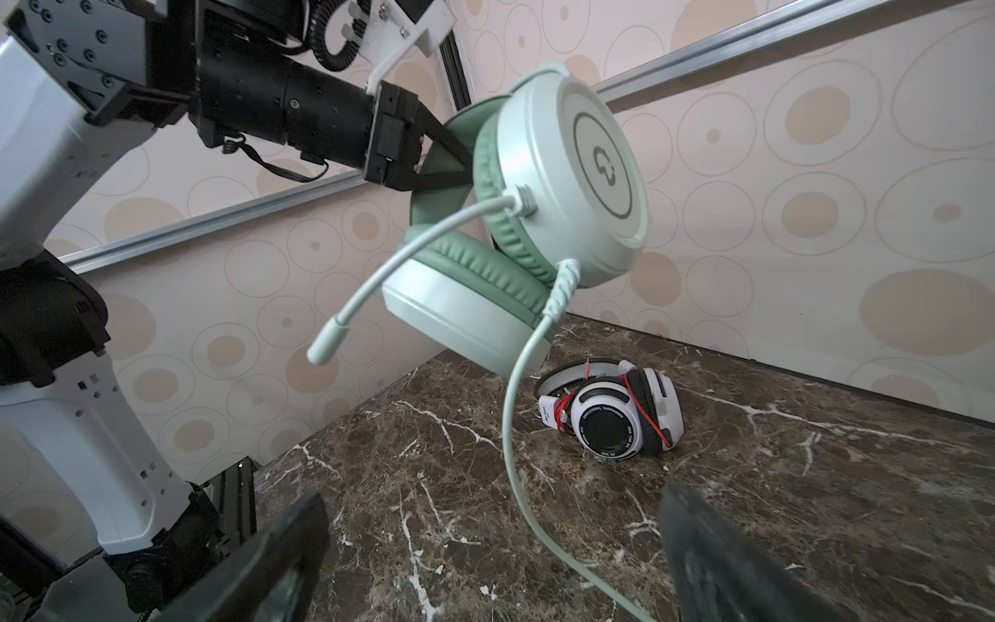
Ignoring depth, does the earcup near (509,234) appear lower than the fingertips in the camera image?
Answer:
no
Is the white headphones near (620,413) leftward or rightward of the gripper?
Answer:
right
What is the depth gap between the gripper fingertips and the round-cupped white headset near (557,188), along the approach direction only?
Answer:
83 millimeters
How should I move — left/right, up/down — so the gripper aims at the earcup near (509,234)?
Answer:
right by 8 millimeters / up by 44 millimeters
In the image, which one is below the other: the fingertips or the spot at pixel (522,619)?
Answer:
the spot at pixel (522,619)
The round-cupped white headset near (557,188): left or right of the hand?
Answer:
right
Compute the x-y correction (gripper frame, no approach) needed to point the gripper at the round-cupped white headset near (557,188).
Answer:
right by 26 millimeters / up by 64 millimeters
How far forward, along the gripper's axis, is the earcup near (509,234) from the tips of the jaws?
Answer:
91 millimeters
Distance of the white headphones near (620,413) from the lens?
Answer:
427 millimeters
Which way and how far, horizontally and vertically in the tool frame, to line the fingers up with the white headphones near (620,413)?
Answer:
right by 155 millimeters / down by 214 millimeters
